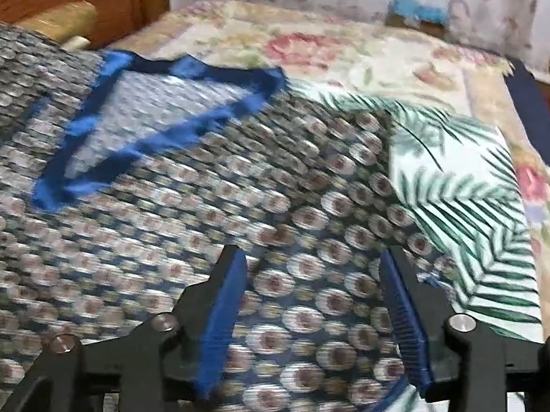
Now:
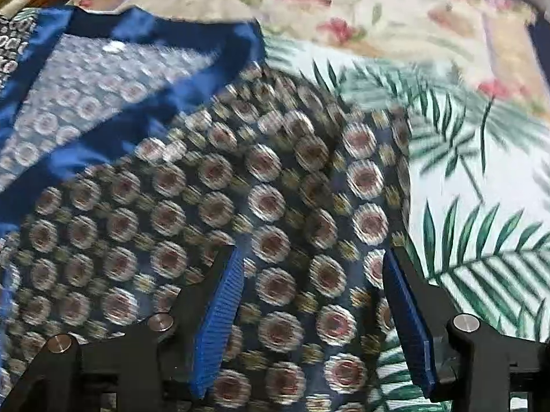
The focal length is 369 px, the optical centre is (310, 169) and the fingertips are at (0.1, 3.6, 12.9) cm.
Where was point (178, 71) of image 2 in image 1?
[227, 97]
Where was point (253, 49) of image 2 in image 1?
[280, 83]
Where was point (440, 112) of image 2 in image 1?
[409, 119]
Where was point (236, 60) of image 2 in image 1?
[269, 89]
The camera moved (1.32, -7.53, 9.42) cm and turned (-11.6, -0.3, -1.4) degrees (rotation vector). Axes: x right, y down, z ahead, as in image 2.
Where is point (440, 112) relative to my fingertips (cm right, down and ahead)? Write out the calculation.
In image 1: (409, 119)
Lens distortion: small
Without the rotation = (409, 119) rotated by (11.6, 0.3, 1.4) degrees = (418, 42)
Parallax in y = 42 − 112 = -70 px
Pixels from centre = 42 − 169 = -127 px
Depth = (focal length × move down − pixels from centre × move ahead) / parallax = (369 × (-7.53) − (-127) × 9.42) / (-70) = (-2778.57 − (-1196.34)) / (-70) = -1582.23 / (-70) = 22.6 cm
Right of the camera ≈ 8.4 cm
Down from the camera ≈ -3.7 cm
Offset = (right, down, depth) − fingertips = (8.4, -3.7, 22.6) − (0.1, 3.6, 12.9) = (8.3, -7.3, 9.7) cm
Is that point where the fingertips would close? no
